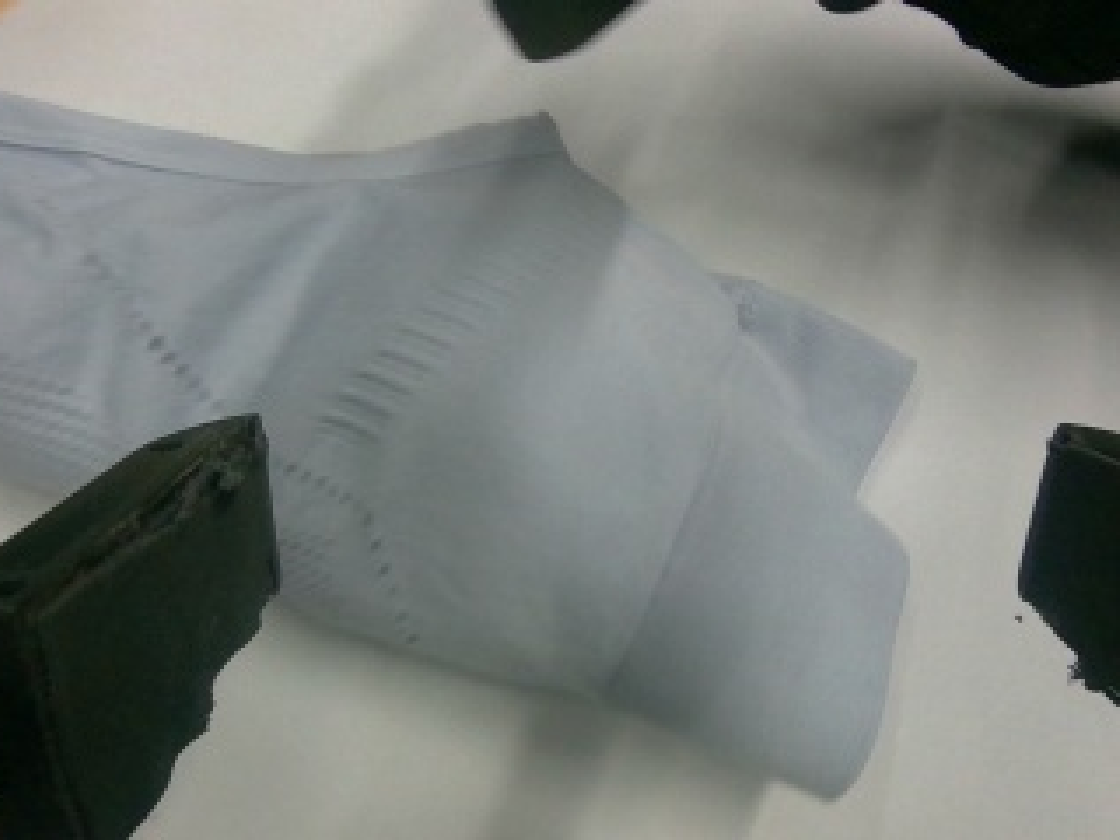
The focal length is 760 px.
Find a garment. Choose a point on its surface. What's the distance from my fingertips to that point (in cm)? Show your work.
Where the fingertips would meet: at (642, 470), depth ~ 11.4 cm
Garment: at (449, 271), depth ~ 19.9 cm
Forward = object depth - fingertip depth = 19.9 - 11.4 = 8.5 cm
Right of the fingertips ~ -4.3 cm
Down from the fingertips ~ -4.7 cm
Total distance = sqrt(forward**2 + right**2 + down**2) = sqrt(8.5**2 + (-4.3)**2 + (-4.7)**2) = 10.6 cm
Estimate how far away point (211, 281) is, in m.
0.191
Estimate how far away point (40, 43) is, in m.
0.318
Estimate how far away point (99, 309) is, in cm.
18.9
